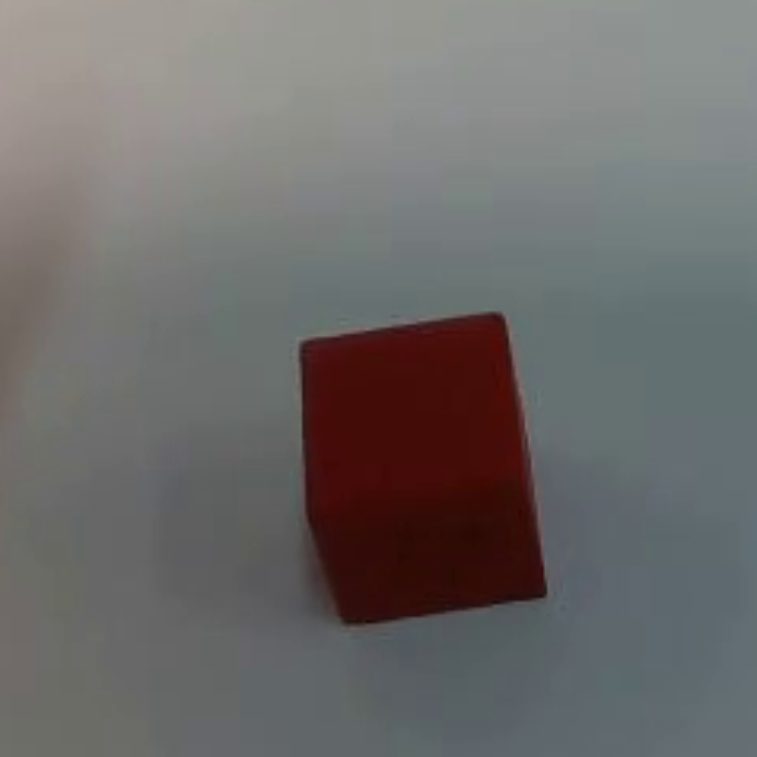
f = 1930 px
breadth of the cube at column 424, row 469:
0.049 metres
